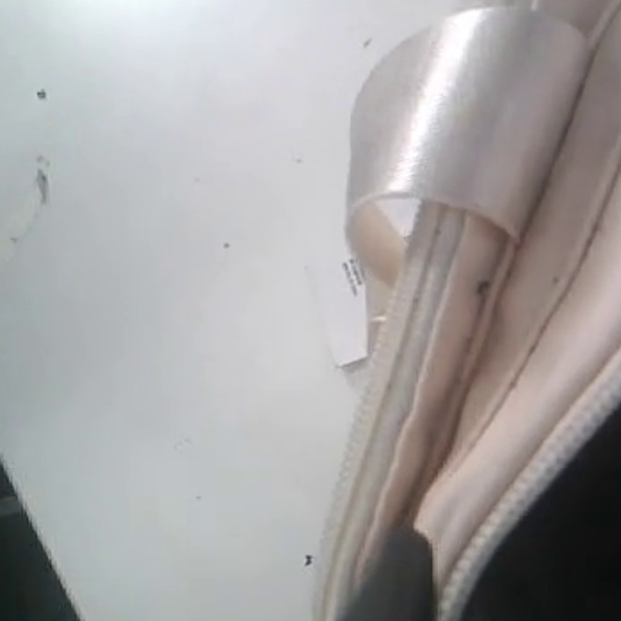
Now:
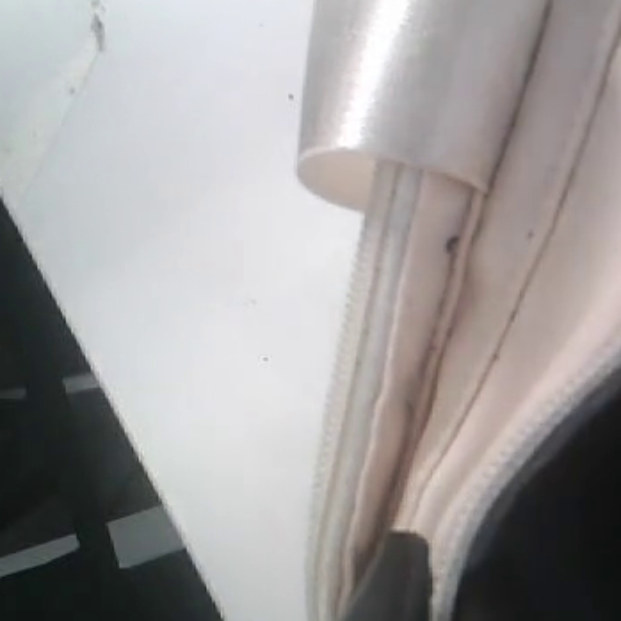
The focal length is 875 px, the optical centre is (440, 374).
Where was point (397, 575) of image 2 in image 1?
on the gripper
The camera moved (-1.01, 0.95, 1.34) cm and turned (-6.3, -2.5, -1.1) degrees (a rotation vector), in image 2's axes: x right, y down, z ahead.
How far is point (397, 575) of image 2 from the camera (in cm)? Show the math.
Same point in image 1: it moves with the camera, so can't triangulate
Depth by eye ≈ 10.2 cm
